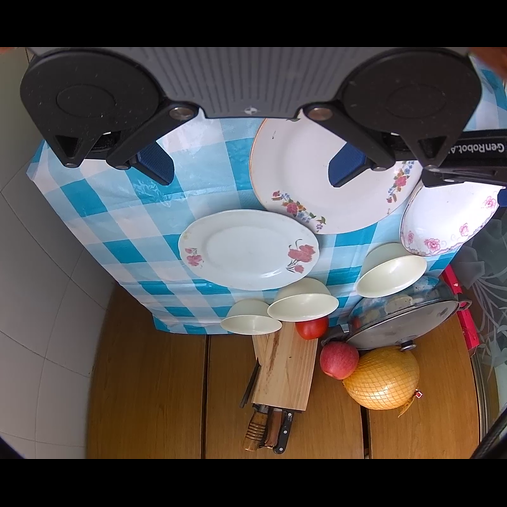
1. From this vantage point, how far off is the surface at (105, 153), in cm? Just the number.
7.7
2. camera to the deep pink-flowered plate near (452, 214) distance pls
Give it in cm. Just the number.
24.1
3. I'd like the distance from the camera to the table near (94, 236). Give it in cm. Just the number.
29.7
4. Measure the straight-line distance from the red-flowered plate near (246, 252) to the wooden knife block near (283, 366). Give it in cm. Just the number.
28.7
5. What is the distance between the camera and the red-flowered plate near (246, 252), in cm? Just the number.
30.9
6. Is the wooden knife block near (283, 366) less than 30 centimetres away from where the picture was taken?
No.
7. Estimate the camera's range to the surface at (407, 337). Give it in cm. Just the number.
36.8
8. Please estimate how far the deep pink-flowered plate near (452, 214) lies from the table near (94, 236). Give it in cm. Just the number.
52.0
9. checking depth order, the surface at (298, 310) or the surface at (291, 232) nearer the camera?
surface at (291, 232)
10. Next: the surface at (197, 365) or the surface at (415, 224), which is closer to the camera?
surface at (415, 224)
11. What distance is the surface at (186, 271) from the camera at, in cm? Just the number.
36.1
